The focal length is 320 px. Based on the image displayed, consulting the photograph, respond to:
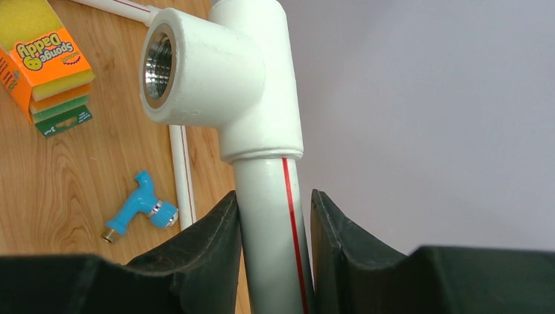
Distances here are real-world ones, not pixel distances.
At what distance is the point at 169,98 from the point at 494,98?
0.45 m

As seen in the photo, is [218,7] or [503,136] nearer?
[218,7]

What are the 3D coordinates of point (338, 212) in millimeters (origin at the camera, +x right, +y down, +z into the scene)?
(22, 20, 114)

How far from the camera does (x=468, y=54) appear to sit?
42.7 centimetres

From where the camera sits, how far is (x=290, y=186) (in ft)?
0.38

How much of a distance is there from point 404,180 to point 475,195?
0.321 ft

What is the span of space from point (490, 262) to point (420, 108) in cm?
48.5

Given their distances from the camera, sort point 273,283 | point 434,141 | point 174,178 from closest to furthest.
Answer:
point 273,283 < point 434,141 < point 174,178

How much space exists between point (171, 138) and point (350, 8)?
359 millimetres

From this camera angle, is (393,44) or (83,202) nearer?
(83,202)

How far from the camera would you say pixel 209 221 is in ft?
0.35

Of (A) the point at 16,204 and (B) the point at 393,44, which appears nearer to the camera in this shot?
(A) the point at 16,204

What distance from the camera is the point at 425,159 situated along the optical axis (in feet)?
1.57

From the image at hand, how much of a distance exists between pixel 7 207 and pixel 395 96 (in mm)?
530

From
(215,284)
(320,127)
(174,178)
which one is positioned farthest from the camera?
(320,127)

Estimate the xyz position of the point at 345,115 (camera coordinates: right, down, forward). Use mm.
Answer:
(117, -71, 550)

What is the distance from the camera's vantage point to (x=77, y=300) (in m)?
0.03

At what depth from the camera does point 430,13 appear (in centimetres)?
44.6

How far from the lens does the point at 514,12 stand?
1.284 ft

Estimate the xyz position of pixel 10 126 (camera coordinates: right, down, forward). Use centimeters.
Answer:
(-31.8, -3.6, 37.5)

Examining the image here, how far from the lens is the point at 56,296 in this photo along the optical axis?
0.03m

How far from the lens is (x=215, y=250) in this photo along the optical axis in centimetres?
8.7

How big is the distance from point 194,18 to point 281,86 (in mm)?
38
